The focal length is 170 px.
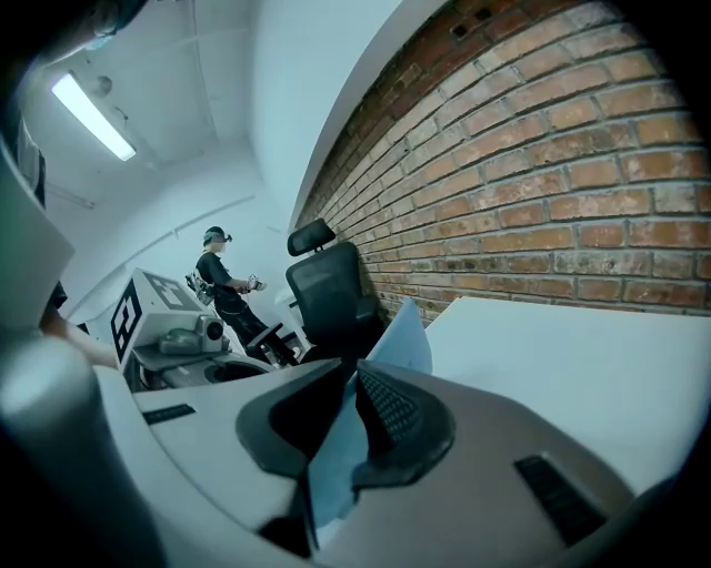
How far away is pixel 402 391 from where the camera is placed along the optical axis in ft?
0.223

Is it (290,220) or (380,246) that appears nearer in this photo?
(380,246)

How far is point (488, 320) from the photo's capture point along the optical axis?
27.2 cm

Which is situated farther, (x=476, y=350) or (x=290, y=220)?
(x=290, y=220)

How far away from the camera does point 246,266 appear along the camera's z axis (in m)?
2.102

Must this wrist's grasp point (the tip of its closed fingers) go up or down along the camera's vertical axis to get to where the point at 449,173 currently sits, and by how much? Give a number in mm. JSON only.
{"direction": "up", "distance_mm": 344}

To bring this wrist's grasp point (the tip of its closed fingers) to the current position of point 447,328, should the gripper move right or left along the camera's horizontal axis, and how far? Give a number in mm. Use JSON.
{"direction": "right", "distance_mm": 203}

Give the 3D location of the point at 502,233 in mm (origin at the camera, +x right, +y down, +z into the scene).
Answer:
(380, -114, 331)

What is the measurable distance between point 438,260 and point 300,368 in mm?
583

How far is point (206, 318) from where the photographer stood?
0.413 feet

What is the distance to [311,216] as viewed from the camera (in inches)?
59.36

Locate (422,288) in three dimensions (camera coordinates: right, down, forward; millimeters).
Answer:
(303, 44, 681)

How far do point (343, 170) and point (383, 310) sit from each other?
2.806ft

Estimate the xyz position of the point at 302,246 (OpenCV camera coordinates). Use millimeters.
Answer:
(-333, -218, 1115)

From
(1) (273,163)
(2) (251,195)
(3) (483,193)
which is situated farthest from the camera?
(2) (251,195)

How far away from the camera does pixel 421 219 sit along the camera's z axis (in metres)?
0.540

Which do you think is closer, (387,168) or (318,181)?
(387,168)

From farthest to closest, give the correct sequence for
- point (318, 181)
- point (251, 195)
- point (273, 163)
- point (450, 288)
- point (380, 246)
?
point (251, 195) → point (273, 163) → point (318, 181) → point (380, 246) → point (450, 288)

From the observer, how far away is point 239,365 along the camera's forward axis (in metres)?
0.130

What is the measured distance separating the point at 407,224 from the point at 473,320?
0.429 meters

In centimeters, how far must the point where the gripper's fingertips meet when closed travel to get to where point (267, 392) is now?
5.5

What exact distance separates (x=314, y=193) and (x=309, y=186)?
0.395 feet

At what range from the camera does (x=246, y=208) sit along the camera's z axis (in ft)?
6.756

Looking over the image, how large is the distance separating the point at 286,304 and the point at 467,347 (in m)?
1.485

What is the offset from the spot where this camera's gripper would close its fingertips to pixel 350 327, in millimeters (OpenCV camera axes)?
(1, 247, 891)

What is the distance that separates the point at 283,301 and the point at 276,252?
105.9 centimetres

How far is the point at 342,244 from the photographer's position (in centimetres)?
103.7
